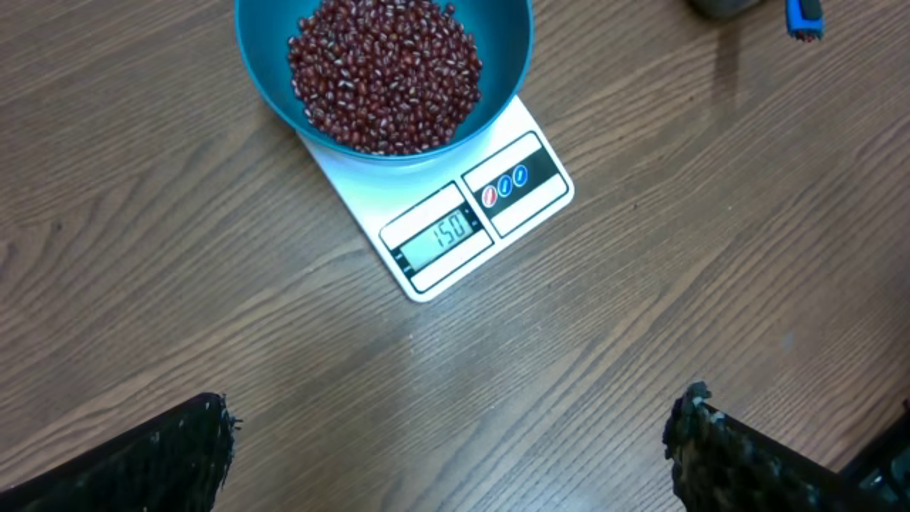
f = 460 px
Q: left/right distance from the fingertips to the blue bowl seen at <263, 22>
No need to be exact.
A: 11 centimeters to the left
Q: up/down in my cam frame to face the blue bowl seen at <263, 22>
A: Up
Q: Is the white scale seen at <444, 208> less than 32 centimeters from the gripper's fingertips?
A: Yep
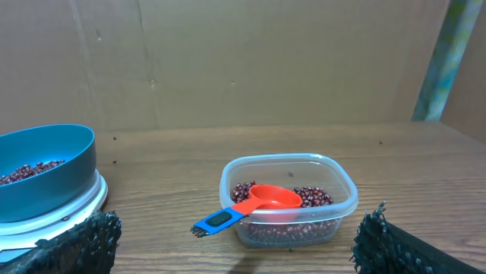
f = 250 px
Q: left/right distance from the fingertips to the blue bowl seen at <44, 144>
No need to be exact.
A: 32 centimeters to the left
Q: up/down in my cam frame to face the white scale seen at <20, 233>
A: Down
Q: Is the scoop seen at <276, 194> less than 50 centimeters from the gripper's fingertips?
A: Yep
